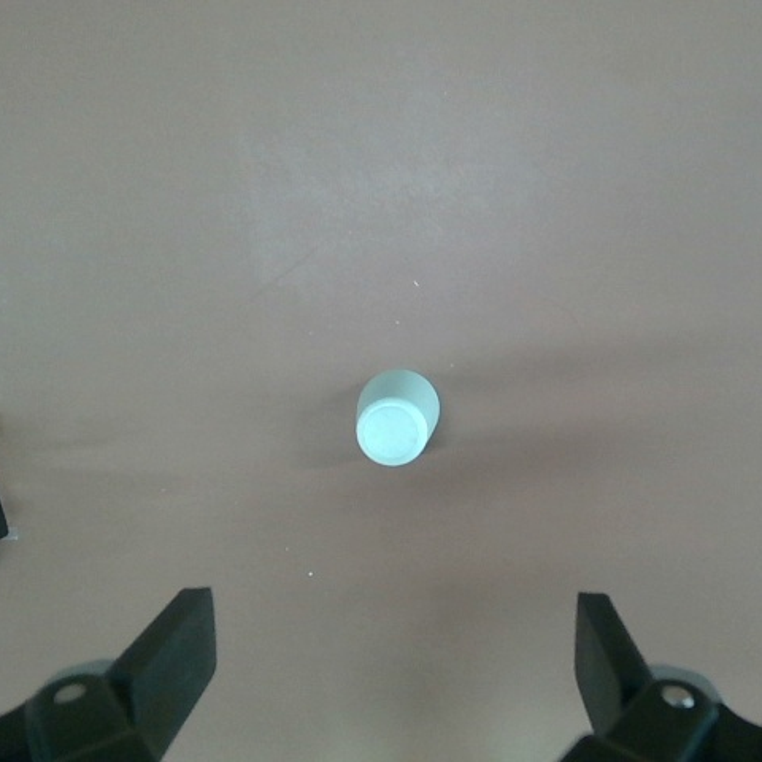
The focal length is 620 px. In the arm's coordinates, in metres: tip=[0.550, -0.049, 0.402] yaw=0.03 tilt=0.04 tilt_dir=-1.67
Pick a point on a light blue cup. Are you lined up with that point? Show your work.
Light blue cup: pixel (397, 405)
Where the gripper would land: (428, 379)
Offset right in the picture: about -0.022 m
Offset up in the picture: about -0.008 m
Picture right, in the arm's axes = (cos(yaw), sin(yaw)) = (cos(0.03), sin(0.03)) = (1.000, 0.030)
Picture up, in the arm's axes = (-sin(yaw), cos(yaw)) = (-0.030, 1.000)
Move = offset right * picture right + offset up * picture up = -0.022 * (1.000, 0.030) + (-0.008) * (-0.030, 1.000) = (-0.022, -0.009) m
Target = tip + move = (0.550, -0.049) + (-0.022, -0.009) = (0.528, -0.058) m
Length of the move = sqrt((-0.022)^2 + (-0.009)^2) = 0.024 m
Lined up (within 0.02 m)? 0.024 >= 0.02, so no
